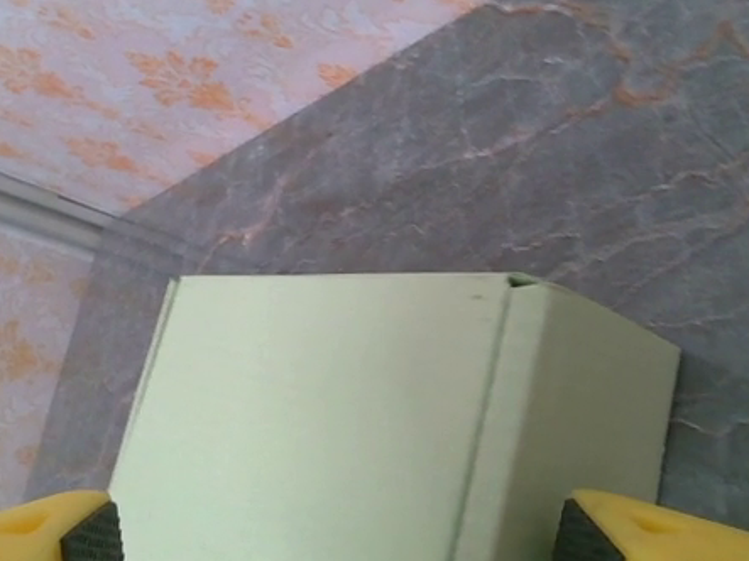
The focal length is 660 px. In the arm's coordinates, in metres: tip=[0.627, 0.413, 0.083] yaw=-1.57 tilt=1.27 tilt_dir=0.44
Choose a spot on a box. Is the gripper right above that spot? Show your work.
Box: at (345, 430)
Spot straight below the gripper: (419, 534)
Error right in the image: about -0.016 m
Error up in the image: about 0.022 m
Image right, in the arm's axes = (cos(yaw), sin(yaw)) = (cos(-1.57), sin(-1.57)) = (0.001, -1.000)
Image up, in the arm's axes = (-sin(yaw), cos(yaw)) = (1.000, 0.001)
Move = error right * image right + error up * image up = -0.016 * (0.001, -1.000) + 0.022 * (1.000, 0.001) = (0.022, 0.016) m
Goal = tip + move = (0.627, 0.413) + (0.022, 0.016) = (0.649, 0.429) m
Distance to move = sqrt(0.022^2 + 0.016^2) = 0.027 m
Lined up (within 0.02 m)? 0.027 >= 0.02, so no
